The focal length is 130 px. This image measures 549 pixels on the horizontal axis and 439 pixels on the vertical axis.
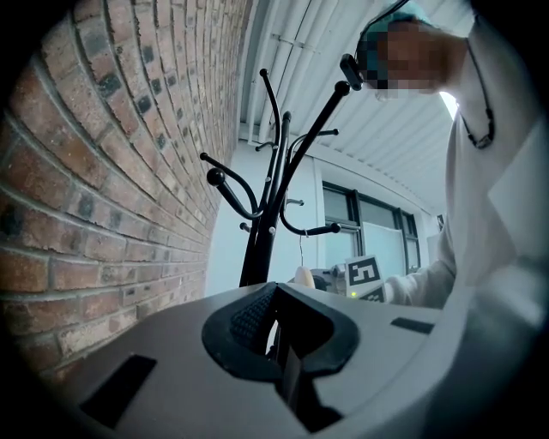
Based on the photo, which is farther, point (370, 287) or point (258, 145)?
point (258, 145)

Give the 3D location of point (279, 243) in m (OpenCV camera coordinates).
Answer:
(0.038, 0.247, 1.283)

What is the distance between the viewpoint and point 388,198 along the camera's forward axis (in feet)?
7.783

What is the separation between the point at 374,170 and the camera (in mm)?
2047

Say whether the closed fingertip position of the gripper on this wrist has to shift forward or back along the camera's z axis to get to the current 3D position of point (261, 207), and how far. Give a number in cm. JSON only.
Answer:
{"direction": "forward", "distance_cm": 12.7}

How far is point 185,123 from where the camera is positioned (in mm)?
343

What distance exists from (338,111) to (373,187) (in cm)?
157.3

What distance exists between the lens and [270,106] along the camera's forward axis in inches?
37.73

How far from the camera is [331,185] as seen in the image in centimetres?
216.5

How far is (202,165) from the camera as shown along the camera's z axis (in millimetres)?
613

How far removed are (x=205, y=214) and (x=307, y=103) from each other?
1649mm

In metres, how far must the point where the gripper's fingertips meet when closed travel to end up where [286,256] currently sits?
1.205

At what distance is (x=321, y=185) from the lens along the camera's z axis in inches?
65.74

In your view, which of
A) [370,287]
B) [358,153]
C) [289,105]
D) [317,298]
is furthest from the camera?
[358,153]

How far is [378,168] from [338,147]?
1005mm

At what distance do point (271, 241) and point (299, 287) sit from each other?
12.8 cm

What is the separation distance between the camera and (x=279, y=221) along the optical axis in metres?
1.356

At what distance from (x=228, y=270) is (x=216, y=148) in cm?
99.2

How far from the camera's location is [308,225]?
143.6 cm

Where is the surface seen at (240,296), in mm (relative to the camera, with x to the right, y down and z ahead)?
(-24, 54, 81)

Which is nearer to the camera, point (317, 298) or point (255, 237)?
point (317, 298)

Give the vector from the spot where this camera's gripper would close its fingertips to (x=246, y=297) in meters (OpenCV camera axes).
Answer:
(-0.027, 0.000, -0.031)

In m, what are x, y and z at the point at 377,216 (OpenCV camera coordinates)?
(2.206, -0.064, 2.395)

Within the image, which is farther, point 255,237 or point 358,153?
point 358,153

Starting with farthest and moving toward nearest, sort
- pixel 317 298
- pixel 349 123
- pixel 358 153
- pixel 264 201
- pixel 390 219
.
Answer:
pixel 390 219 > pixel 358 153 > pixel 349 123 > pixel 264 201 > pixel 317 298

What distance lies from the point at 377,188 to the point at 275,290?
9.499ft

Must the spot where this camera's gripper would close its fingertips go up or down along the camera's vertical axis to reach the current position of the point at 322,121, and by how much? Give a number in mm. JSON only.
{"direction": "up", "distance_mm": 197}
